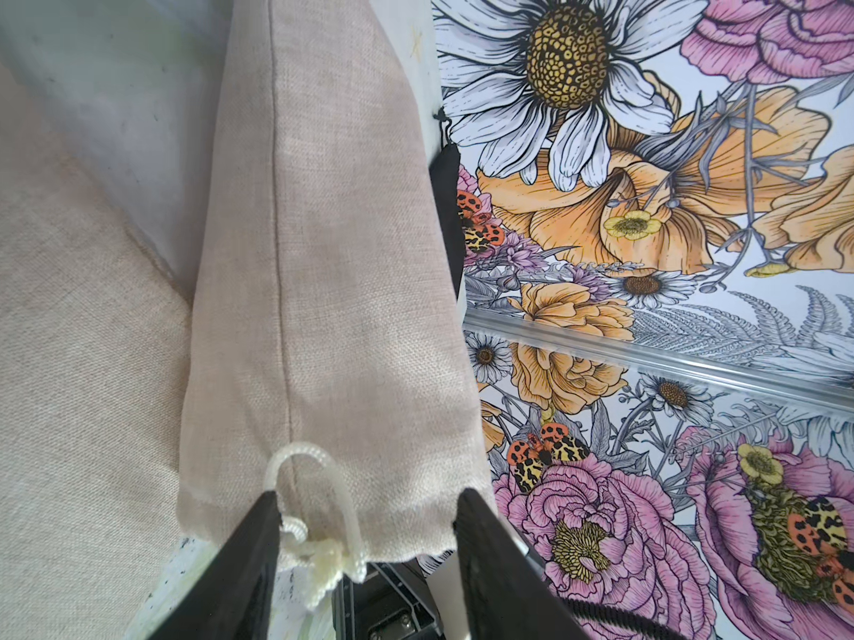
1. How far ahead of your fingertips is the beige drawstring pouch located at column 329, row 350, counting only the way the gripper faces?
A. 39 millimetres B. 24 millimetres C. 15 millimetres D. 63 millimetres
A
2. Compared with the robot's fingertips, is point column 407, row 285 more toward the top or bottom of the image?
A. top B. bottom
A
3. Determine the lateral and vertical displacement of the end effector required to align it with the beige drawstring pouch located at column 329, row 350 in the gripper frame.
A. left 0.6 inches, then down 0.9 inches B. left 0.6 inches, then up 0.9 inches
B
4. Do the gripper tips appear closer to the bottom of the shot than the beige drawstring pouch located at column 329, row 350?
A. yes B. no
A
